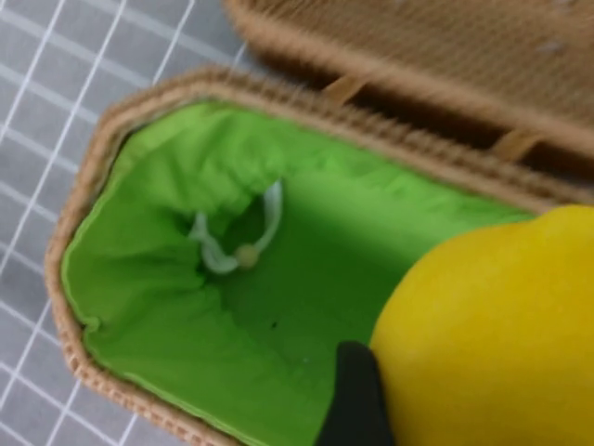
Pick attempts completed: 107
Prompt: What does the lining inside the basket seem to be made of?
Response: It seems to be made of fabric.

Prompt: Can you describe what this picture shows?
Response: An open woven basket with a bright green lining sits on a grey and white checked surface, with a smooth yellow object and a dark piece close to the camera.

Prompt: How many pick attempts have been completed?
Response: 107 pick attempts

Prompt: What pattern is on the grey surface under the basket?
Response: A grid of white lines

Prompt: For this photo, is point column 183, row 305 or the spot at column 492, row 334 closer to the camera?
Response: The spot at column 492, row 334.

